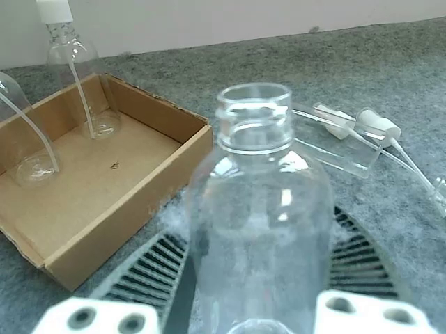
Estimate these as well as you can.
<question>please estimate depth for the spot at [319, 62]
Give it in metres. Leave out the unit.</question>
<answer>0.391</answer>
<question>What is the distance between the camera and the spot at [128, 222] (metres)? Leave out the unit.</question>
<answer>0.219</answer>
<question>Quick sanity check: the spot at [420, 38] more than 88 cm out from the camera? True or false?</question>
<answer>false</answer>
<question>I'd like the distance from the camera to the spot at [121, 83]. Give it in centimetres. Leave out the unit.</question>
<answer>30.6</answer>
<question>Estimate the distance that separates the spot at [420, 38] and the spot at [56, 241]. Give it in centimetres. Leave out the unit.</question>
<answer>49.0</answer>
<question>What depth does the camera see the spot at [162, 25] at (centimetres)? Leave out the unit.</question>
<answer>40.5</answer>
